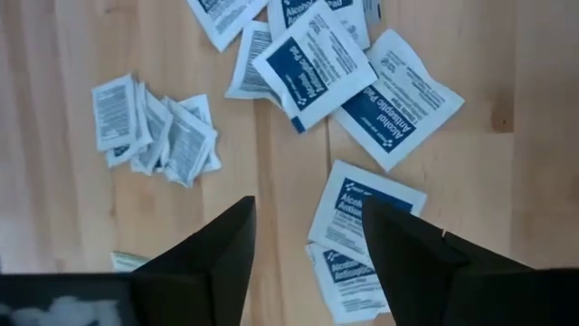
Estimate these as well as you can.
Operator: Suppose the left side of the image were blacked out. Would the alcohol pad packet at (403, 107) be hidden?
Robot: No.
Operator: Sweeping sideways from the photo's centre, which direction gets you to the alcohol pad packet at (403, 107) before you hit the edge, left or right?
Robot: Right.
